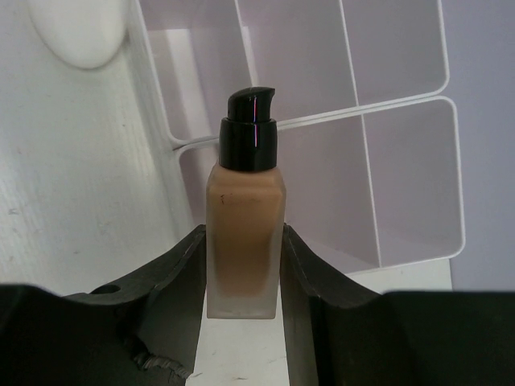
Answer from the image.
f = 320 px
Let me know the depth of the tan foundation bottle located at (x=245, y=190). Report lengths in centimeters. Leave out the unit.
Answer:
12.2
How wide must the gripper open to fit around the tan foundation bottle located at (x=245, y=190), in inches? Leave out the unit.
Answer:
1.2
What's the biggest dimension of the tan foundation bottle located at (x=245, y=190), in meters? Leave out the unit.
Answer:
0.098
